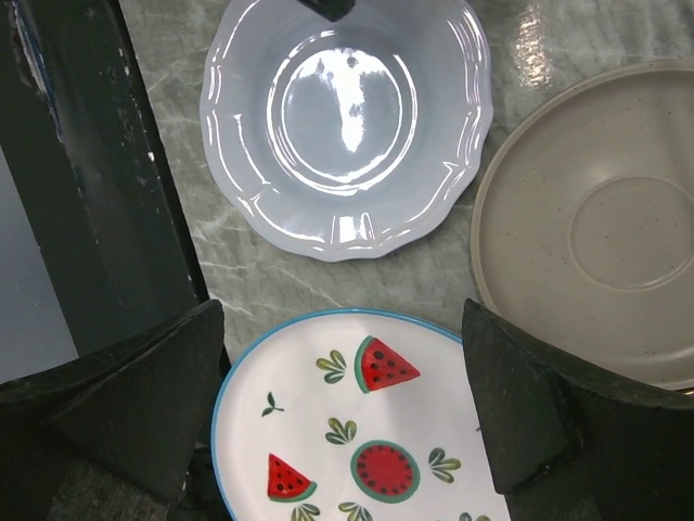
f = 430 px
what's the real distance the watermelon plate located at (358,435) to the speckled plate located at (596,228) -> About 17.2 centimetres
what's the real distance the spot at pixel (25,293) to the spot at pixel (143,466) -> About 29.9 centimetres
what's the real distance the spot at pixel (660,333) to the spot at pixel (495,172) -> About 11.1 centimetres
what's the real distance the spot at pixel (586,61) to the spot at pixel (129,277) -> About 29.0 centimetres
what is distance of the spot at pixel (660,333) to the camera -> About 20.1 centimetres
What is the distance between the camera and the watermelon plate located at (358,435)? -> About 25.2 centimetres
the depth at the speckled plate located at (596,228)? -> About 19.8 centimetres
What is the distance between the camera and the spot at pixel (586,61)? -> About 19.0 centimetres
